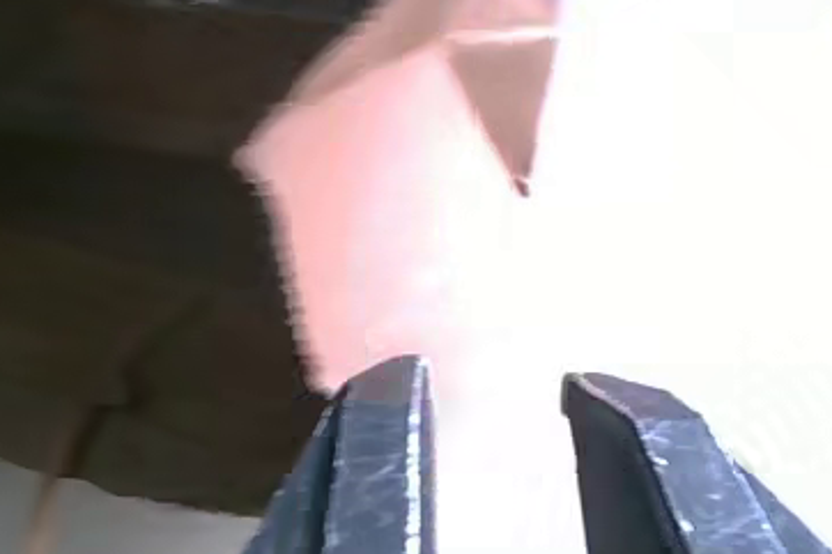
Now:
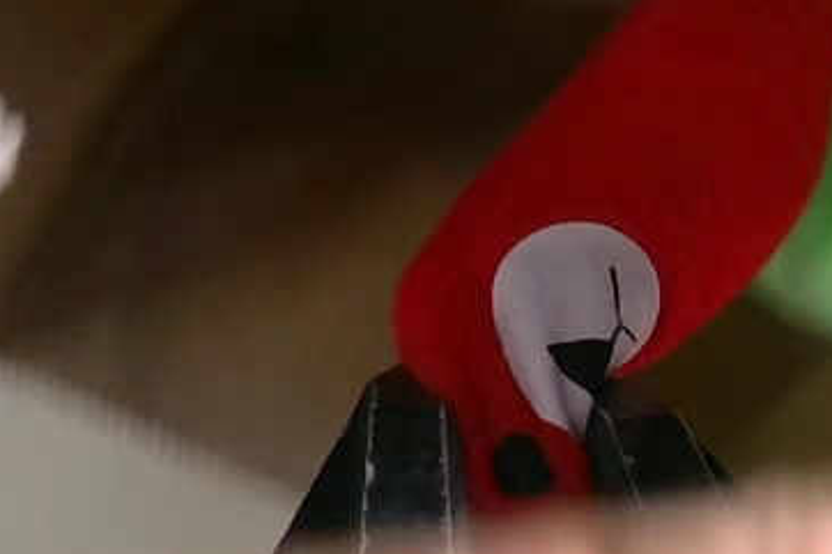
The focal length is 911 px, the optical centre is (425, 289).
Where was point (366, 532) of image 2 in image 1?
moved
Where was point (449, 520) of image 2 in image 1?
moved
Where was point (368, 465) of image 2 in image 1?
on the gripper
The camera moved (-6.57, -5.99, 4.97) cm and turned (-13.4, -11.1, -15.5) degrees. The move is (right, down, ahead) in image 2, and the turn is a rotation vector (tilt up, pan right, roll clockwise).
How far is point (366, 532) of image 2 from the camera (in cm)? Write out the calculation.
In image 1: it moved, so can't triangulate
Estimated depth ≈ 6.9 cm
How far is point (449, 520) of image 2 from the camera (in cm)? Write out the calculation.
In image 1: it moved, so can't triangulate
Estimated depth ≈ 7.0 cm
